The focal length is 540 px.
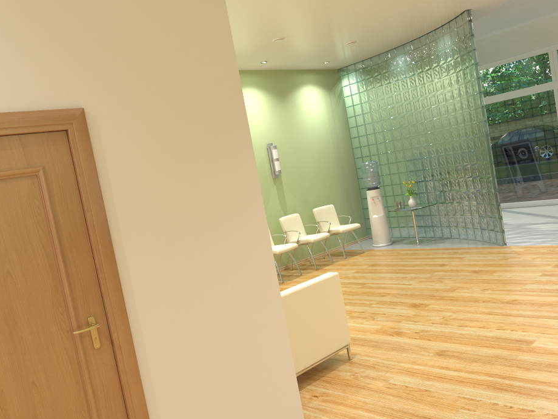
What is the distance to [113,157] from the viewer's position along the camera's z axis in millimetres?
2683

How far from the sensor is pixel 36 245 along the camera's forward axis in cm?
241

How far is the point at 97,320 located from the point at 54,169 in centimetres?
74

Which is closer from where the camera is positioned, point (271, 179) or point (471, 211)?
point (471, 211)

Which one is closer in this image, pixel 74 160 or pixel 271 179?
pixel 74 160

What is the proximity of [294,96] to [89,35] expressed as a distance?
7.05 metres

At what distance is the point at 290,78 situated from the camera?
947 cm

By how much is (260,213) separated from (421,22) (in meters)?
5.57

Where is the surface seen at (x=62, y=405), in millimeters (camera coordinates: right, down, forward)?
(-983, 889, 2433)

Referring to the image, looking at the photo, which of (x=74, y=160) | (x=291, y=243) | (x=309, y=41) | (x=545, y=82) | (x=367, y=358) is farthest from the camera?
(x=545, y=82)

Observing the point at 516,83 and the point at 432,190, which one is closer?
the point at 432,190

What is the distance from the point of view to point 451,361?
4055 mm

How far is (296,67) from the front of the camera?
933cm

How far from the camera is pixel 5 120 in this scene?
7.65 feet

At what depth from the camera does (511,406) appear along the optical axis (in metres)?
3.24

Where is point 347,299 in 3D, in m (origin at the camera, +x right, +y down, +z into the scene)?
(0.81, 1.07, 6.37)

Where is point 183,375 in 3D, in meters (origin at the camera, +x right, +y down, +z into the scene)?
(-0.51, 0.88, 2.86)

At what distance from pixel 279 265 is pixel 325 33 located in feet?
11.8

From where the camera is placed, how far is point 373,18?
22.8 feet

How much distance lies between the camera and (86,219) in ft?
8.40

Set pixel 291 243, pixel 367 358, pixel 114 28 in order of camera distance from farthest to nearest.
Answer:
pixel 291 243
pixel 367 358
pixel 114 28

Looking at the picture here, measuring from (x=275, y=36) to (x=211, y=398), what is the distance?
5159 mm

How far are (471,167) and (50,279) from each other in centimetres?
706
